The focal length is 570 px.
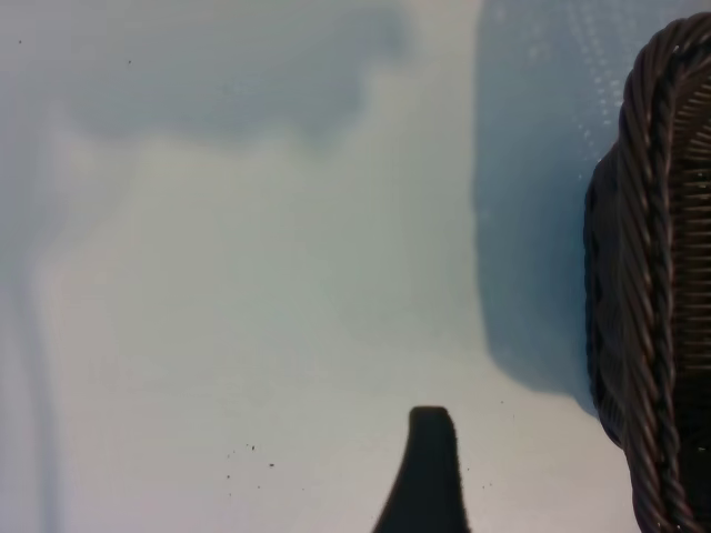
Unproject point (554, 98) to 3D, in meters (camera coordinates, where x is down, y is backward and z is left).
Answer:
(-0.078, -0.293, -0.098)

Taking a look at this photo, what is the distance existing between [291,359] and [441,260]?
0.091 metres

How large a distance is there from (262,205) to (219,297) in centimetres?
5.1

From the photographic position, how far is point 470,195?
292 millimetres

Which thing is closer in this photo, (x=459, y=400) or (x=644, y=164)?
(x=644, y=164)

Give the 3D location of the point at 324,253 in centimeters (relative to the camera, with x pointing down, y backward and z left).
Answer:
(0.1, -29.0, 1.9)

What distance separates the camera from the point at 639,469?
0.663 ft

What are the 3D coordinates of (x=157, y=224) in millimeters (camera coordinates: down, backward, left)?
(-13, -288, 103)

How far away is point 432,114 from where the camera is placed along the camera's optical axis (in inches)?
11.41

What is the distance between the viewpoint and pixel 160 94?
0.286m

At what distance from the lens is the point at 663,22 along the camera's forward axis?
29.6cm

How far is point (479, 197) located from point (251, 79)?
0.128 m

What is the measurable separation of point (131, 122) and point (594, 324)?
0.811 ft

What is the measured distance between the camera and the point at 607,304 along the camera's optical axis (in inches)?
10.29

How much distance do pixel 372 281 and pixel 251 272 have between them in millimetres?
61

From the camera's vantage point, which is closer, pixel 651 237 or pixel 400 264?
pixel 651 237

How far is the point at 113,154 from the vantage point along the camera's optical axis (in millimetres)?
286

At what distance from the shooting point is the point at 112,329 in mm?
290

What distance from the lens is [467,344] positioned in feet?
0.963

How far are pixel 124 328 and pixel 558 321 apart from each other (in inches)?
8.66
